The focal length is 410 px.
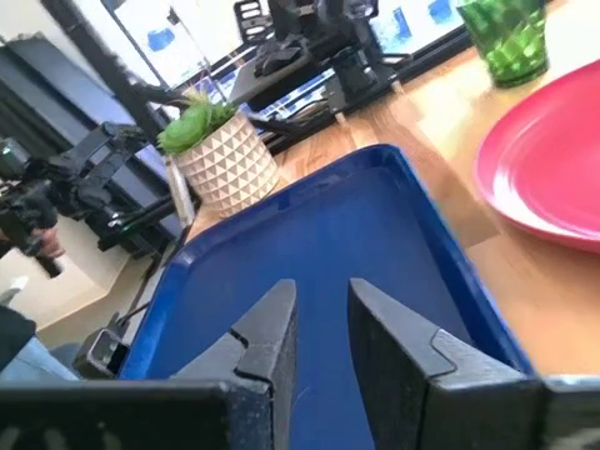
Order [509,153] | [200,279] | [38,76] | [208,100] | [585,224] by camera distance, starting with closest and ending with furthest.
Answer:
[585,224], [509,153], [200,279], [208,100], [38,76]

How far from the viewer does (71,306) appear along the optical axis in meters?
2.83

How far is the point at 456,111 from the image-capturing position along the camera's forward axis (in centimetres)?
52.4

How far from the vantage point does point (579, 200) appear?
309 millimetres

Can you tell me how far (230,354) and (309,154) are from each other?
2.084ft

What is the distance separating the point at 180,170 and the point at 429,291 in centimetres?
44.0

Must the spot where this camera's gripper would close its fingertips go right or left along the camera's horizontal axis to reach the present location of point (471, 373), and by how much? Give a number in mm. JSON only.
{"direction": "right", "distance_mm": 19}

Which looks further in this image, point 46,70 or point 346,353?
point 46,70

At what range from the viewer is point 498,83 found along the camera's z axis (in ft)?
1.68

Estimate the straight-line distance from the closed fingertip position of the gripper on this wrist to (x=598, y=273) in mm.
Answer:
233

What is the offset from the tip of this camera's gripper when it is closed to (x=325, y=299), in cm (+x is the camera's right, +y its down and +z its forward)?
(1.6, 4.9, 26.4)

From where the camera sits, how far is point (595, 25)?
0.51 metres

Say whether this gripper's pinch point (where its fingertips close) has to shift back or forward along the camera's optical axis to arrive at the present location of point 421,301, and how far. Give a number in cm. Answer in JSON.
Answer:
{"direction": "forward", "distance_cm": 20.2}

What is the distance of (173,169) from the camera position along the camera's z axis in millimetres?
692

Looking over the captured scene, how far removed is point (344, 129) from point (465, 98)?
207mm

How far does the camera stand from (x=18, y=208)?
64.7 centimetres

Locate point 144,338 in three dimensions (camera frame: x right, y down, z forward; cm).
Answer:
(-17.9, 13.0, 45.9)

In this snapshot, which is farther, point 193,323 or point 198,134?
point 198,134

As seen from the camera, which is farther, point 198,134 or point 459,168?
point 198,134

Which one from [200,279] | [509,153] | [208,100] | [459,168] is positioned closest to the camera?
[509,153]

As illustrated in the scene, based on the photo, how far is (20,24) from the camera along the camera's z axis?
255.1 cm

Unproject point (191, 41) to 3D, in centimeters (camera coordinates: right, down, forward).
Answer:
(-85.0, -143.6, 315.1)

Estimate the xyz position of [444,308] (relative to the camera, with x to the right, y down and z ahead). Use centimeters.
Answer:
(10.4, 6.0, 29.6)

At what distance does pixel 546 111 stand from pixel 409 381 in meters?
0.40

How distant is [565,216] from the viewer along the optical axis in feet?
0.99

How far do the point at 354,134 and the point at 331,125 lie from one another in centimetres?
10.2

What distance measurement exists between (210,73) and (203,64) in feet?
0.29
